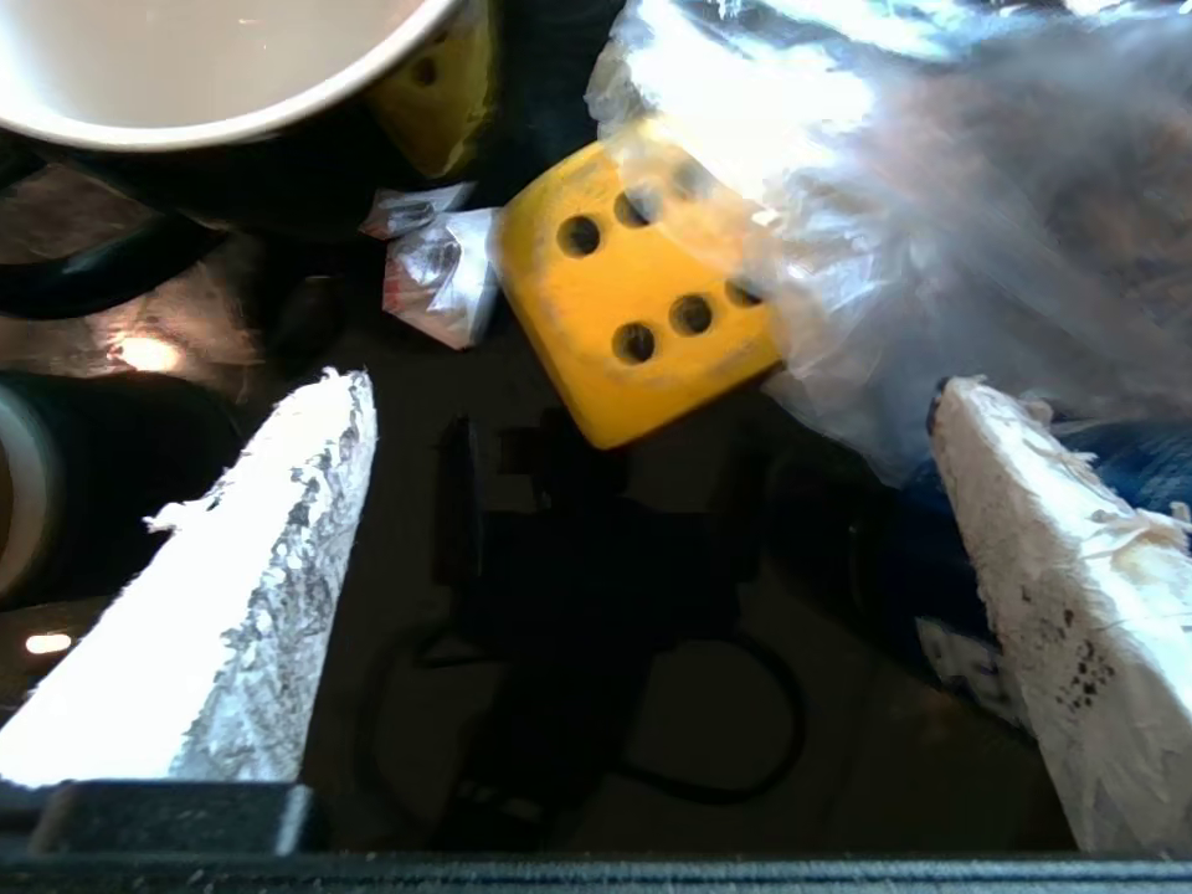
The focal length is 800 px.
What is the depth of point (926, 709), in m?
0.199
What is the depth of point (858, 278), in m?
0.152
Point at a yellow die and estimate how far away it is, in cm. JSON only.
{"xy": [635, 297], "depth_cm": 15.1}
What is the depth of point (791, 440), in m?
0.202
